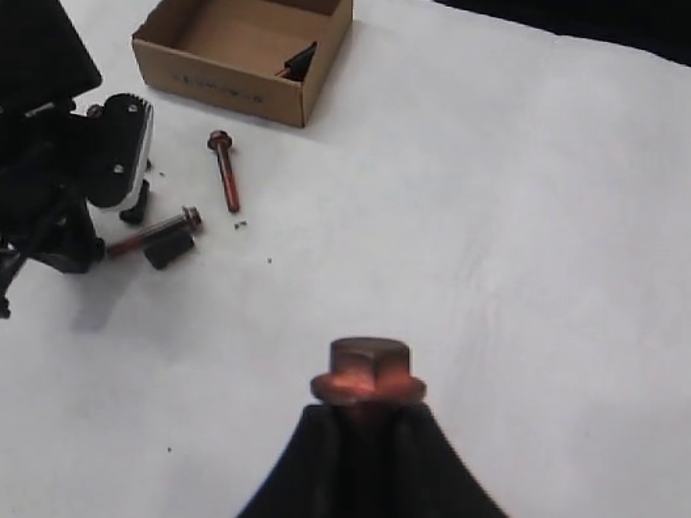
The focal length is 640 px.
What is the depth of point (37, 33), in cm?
28.7
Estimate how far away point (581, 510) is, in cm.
40.9
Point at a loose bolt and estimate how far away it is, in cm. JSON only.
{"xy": [223, 169], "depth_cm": 51.9}
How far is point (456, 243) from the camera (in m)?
0.503
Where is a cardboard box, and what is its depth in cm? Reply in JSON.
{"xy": [245, 32], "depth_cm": 60.2}
